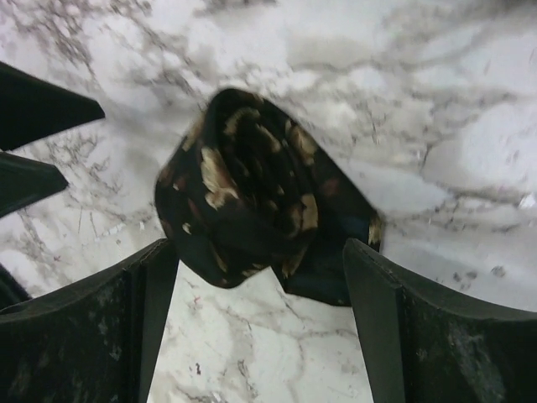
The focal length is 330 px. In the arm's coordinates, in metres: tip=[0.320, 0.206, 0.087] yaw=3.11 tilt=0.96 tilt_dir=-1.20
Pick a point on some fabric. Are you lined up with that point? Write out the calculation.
Fabric: pixel (277, 199)
Spot straight below the gripper: (273, 243)
Offset right in the image: about -0.012 m
Offset up in the image: about 0.021 m
Image right, in the arm's axes = (cos(yaw), sin(yaw)) = (cos(3.11), sin(3.11)) = (-1.000, 0.032)
Image up, in the arm's axes = (-sin(yaw), cos(yaw)) = (-0.032, -1.000)
Move = offset right * image right + offset up * image up = -0.012 * (-1.000, 0.032) + 0.021 * (-0.032, -1.000) = (0.011, -0.021) m
Target = tip + move = (0.320, 0.206) + (0.011, -0.021) = (0.331, 0.185) m
Length of the move = sqrt(0.011^2 + (-0.021)^2) = 0.024 m
Lined up (within 0.02 m)? 0.024 >= 0.02, so no
